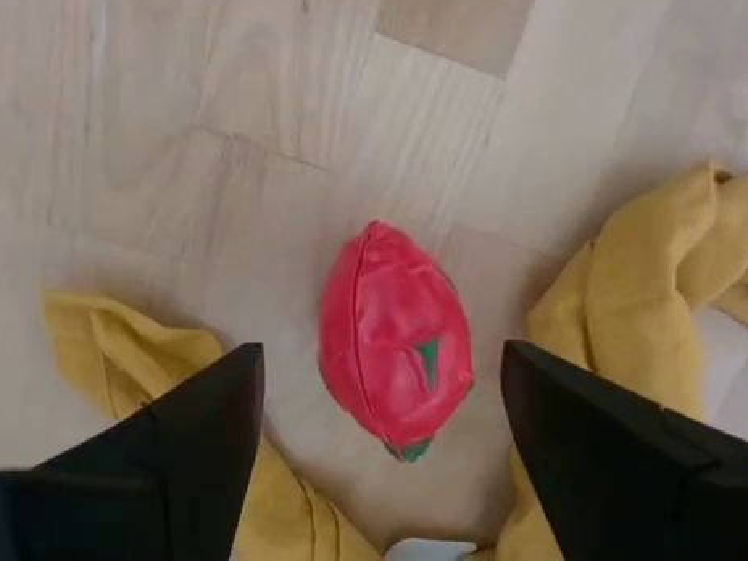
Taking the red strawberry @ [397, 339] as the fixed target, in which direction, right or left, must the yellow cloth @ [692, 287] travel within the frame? left
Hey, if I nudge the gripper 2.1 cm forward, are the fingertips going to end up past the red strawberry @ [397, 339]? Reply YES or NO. NO
